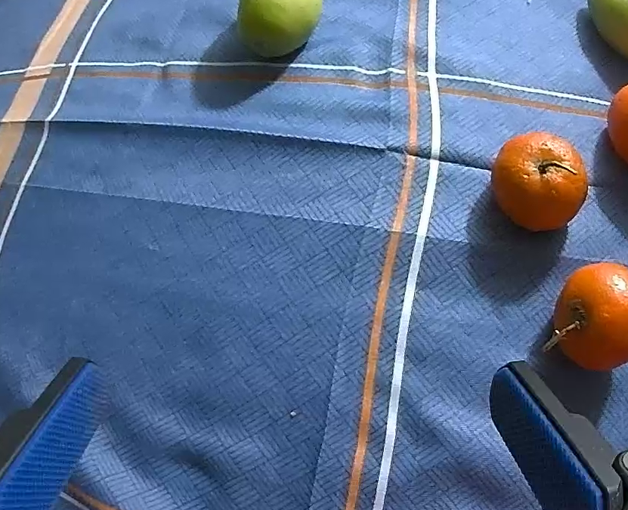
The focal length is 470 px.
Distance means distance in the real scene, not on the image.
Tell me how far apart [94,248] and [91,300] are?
24 mm

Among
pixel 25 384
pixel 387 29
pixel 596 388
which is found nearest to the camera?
pixel 596 388

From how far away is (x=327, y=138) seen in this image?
190 mm

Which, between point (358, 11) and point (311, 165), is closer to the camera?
point (311, 165)

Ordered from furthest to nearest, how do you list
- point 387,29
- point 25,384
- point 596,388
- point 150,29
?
point 150,29 → point 387,29 → point 25,384 → point 596,388

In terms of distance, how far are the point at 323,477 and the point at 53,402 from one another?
0.330ft

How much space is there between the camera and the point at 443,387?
15.5 cm

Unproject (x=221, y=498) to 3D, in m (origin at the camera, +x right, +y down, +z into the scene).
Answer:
(-0.033, 0.091, 0.153)

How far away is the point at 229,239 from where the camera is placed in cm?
18.3

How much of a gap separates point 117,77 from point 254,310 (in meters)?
0.151

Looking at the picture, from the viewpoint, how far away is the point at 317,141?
190mm

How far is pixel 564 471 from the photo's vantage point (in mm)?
73

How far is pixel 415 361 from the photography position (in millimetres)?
160

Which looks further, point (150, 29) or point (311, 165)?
point (150, 29)

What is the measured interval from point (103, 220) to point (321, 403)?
125 mm

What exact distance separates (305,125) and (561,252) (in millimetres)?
118

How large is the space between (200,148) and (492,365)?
15.0 centimetres

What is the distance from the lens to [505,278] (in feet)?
0.533

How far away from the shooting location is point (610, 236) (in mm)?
160

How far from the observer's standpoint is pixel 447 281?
0.544 ft

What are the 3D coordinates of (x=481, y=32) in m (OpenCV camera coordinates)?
(0.082, -0.106, 0.196)

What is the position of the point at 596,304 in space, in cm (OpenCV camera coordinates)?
(9.0, 1.7, 12.8)

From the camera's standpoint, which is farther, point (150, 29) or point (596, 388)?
point (150, 29)
